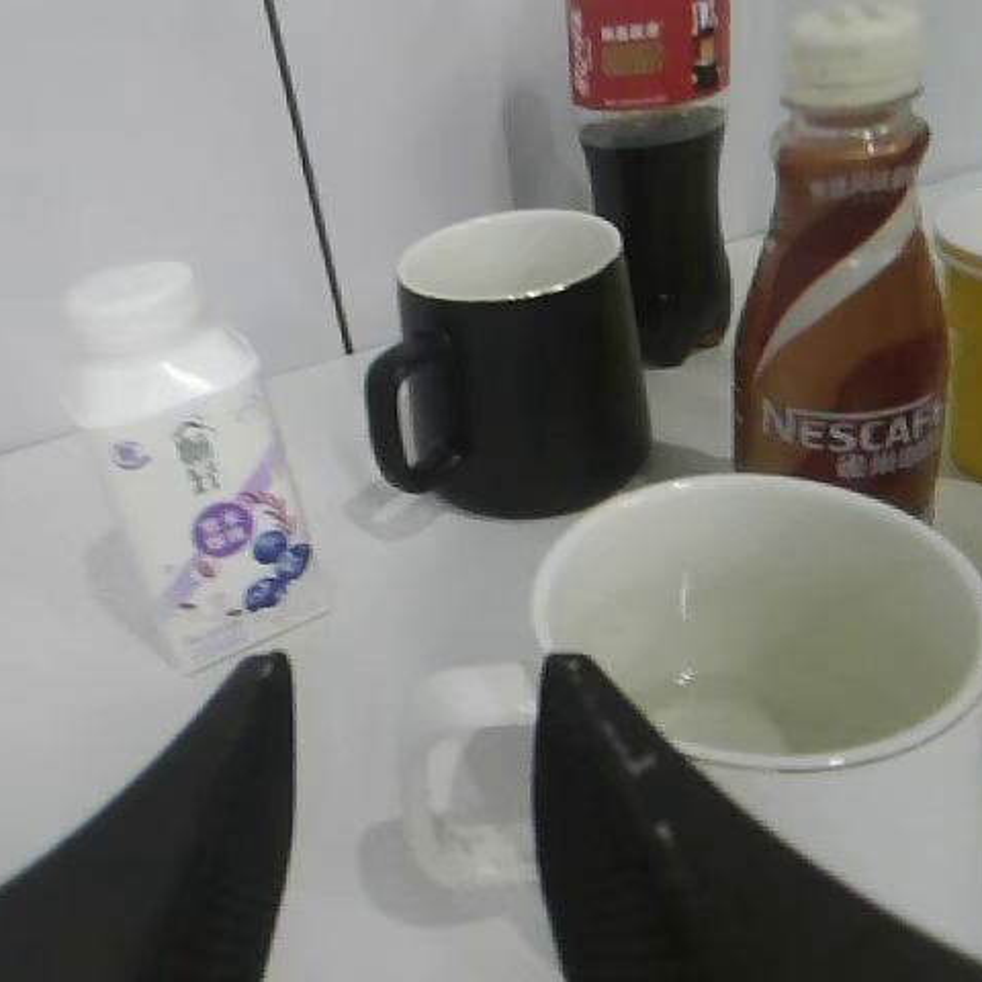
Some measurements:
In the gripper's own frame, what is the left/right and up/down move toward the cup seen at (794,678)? Right 3.5 in, down 2.1 in.
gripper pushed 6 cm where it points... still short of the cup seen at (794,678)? Yep.
